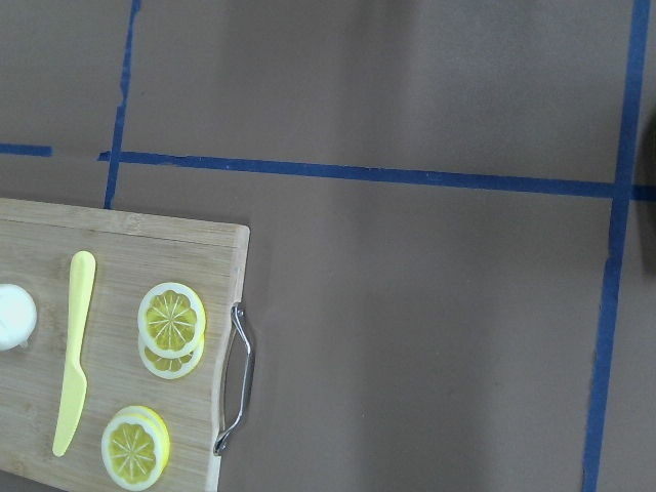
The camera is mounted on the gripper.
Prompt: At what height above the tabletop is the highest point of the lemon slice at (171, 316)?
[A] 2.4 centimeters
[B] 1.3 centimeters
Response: [A]

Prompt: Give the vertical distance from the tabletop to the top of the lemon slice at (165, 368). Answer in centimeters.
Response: 2.1 centimeters

